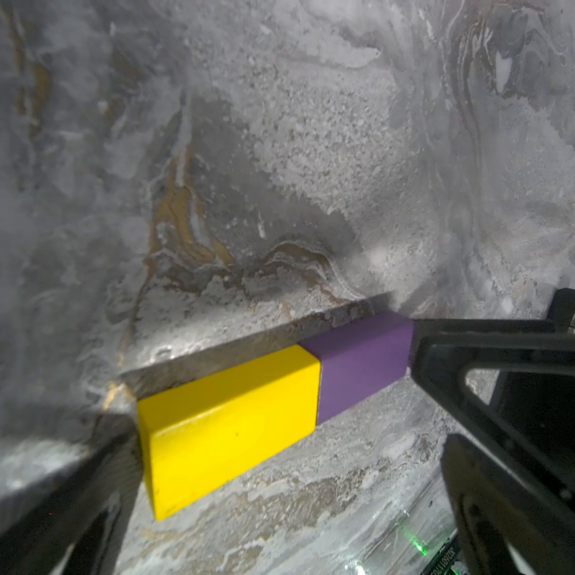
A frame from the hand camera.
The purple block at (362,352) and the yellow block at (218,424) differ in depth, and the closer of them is the yellow block.
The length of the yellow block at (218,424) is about 2 in.
